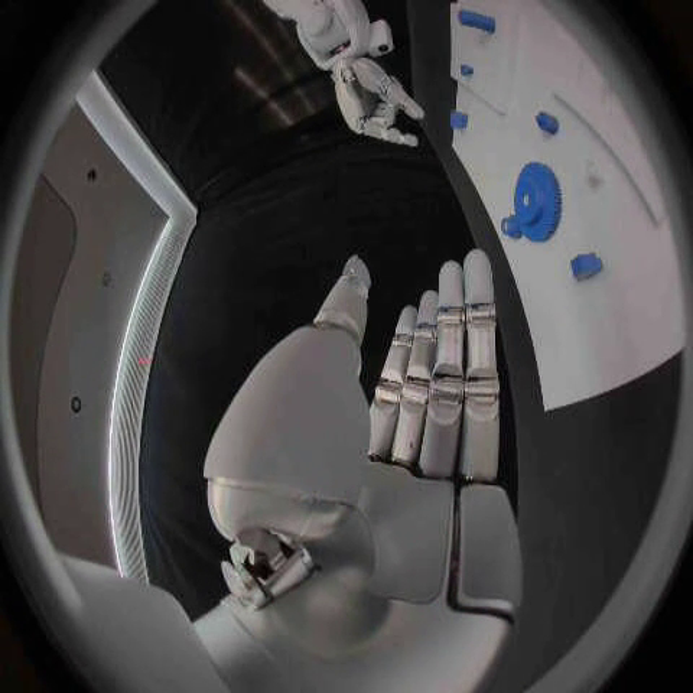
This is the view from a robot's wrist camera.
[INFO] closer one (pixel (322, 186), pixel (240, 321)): Pixel (240, 321)
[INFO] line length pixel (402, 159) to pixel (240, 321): 1191 mm
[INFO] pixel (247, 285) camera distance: 890 mm
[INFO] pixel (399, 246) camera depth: 786 mm
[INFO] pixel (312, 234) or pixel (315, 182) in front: Pixel (312, 234)
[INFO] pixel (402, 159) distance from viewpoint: 977 mm
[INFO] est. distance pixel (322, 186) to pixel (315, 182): 78 mm
